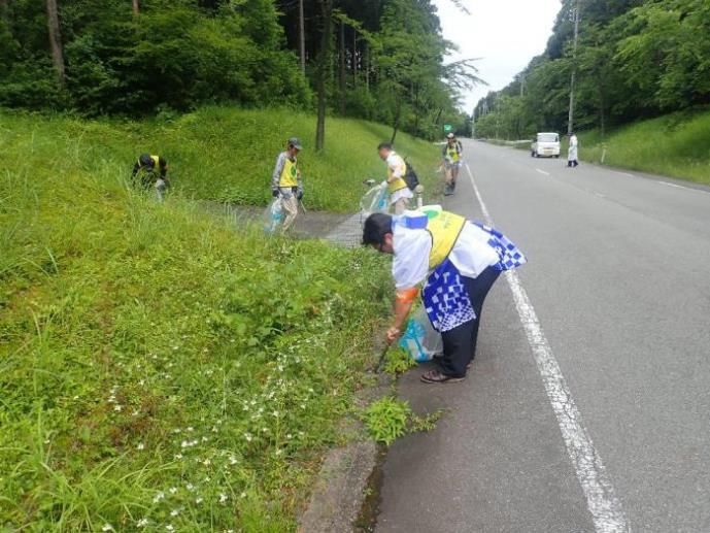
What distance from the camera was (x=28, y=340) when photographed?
337 cm

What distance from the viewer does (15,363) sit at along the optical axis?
3.16 m

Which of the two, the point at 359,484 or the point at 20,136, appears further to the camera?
the point at 20,136

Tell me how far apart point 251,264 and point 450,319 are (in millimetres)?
2481

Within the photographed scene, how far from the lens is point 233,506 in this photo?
97.1 inches

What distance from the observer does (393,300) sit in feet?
17.9

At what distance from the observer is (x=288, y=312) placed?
434 centimetres

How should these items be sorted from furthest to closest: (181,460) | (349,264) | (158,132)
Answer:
1. (158,132)
2. (349,264)
3. (181,460)

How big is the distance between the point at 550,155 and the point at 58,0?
29.8m

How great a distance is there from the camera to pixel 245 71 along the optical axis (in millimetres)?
17410

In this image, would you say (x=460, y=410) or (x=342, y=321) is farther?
(x=342, y=321)

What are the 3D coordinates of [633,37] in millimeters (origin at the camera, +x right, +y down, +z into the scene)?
(11870, -9759, 20783)

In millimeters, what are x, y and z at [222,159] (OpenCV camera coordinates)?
(-3507, -2829, 12871)

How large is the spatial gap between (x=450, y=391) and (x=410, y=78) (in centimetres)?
1804

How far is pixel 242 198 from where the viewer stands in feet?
37.3

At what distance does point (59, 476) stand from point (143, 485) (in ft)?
1.29

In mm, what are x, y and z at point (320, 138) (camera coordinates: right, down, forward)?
(-994, -3739, 14267)

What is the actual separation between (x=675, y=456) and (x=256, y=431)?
2500 millimetres

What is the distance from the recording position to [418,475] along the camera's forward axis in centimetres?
290

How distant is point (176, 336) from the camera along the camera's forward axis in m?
3.83

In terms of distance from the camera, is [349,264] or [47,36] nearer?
[349,264]

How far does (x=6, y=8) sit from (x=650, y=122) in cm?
3354

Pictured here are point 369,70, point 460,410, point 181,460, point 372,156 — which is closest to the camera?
point 181,460
